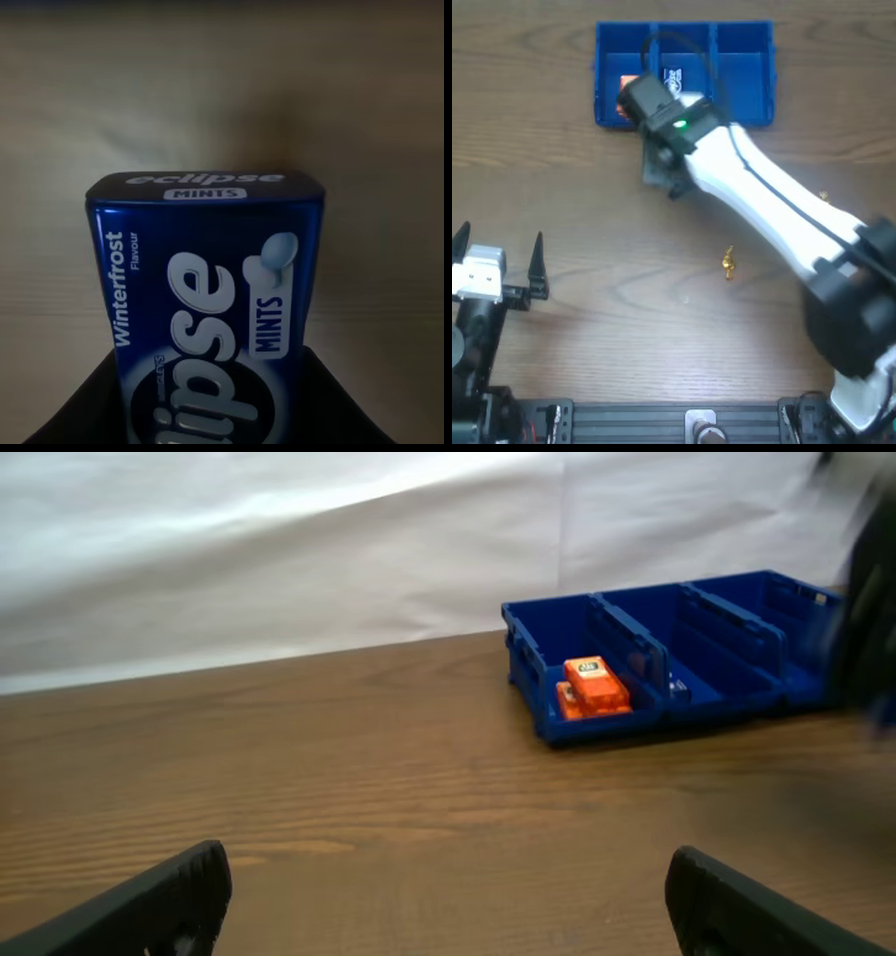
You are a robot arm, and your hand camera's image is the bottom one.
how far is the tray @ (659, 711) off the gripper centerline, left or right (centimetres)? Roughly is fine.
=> 16 centimetres to the right
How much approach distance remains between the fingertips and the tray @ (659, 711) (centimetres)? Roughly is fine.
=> 26 centimetres
